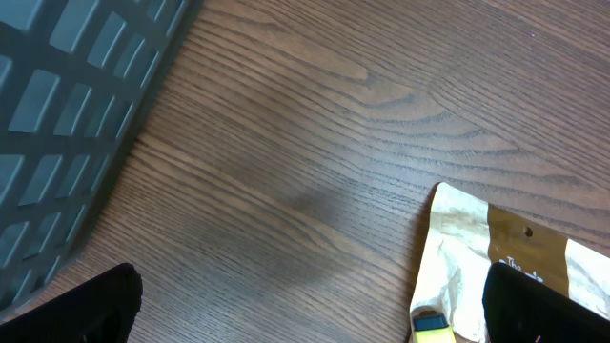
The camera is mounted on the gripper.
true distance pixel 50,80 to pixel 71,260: 17 cm.
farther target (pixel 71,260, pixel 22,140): Pixel 71,260.
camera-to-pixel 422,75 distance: 24 cm.
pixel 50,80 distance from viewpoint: 12 cm.
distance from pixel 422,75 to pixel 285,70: 11 cm.
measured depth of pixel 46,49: 11 cm.
